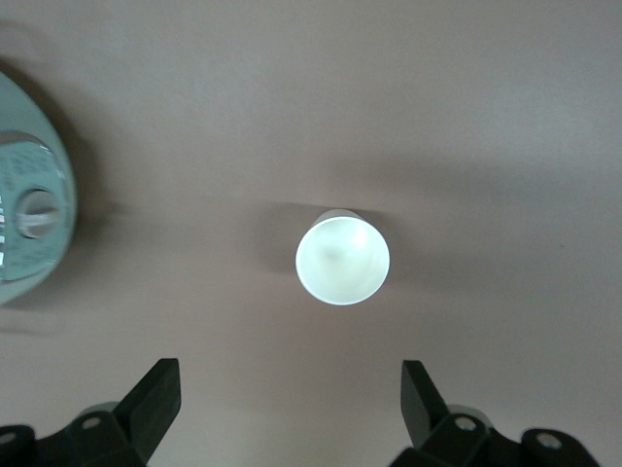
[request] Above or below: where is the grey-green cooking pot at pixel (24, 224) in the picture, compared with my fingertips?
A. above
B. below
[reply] A
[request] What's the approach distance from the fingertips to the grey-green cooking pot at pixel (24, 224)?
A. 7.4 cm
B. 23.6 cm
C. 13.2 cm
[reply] C
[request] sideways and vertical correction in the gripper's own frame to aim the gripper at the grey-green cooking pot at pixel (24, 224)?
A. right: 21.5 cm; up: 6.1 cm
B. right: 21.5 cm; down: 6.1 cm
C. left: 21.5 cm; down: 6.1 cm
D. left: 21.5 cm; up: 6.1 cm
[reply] D
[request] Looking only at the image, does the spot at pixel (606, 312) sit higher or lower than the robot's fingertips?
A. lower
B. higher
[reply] B
